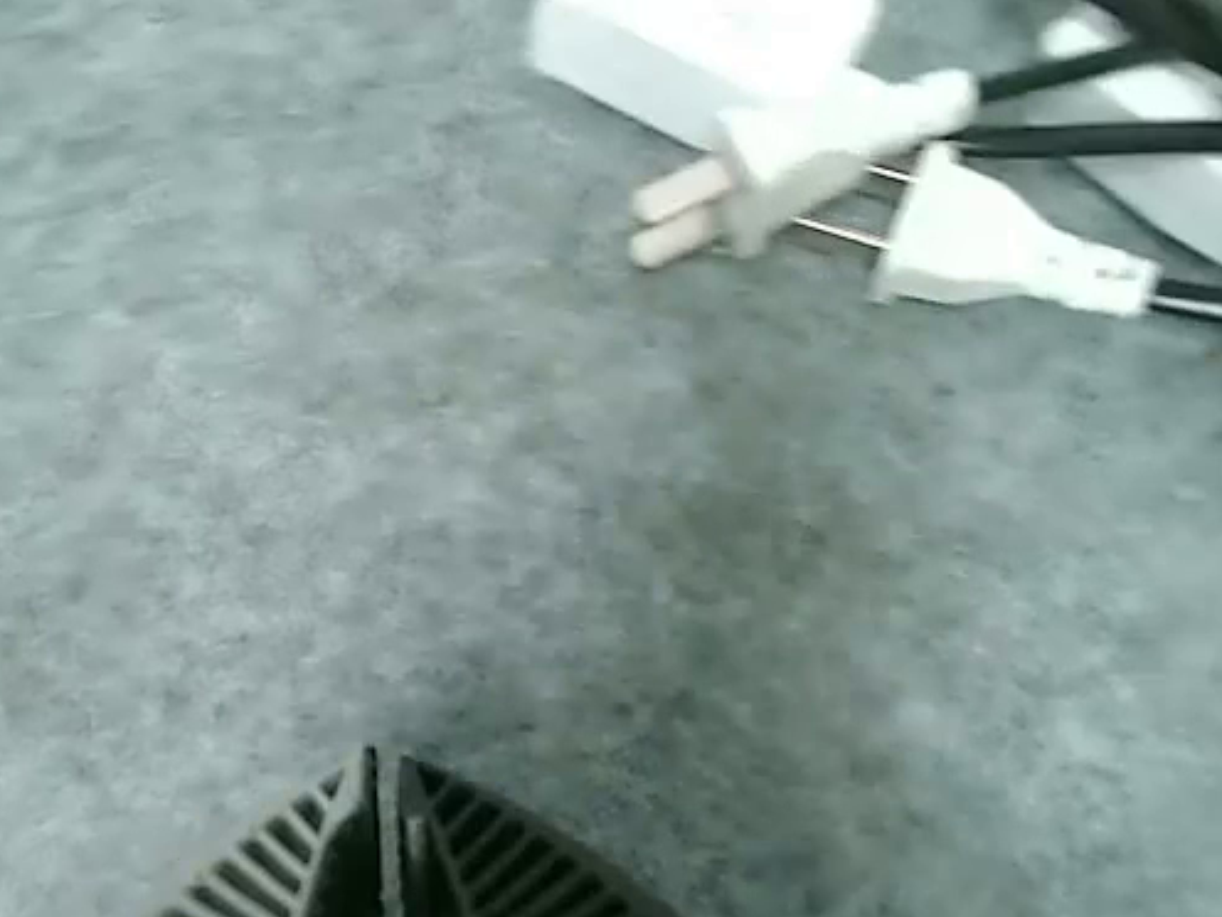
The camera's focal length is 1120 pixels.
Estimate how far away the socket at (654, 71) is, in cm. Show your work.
True size: about 4.1 cm
Edges: (540, 71), (836, 71)
Size in the image = 836 - 540 = 296 px
Distance = focal length * true size / size in the image = 1120 * 4.1 / 296 = 15.5 cm
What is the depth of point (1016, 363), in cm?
15.3
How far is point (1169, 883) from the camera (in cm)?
14.6
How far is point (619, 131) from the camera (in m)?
0.159
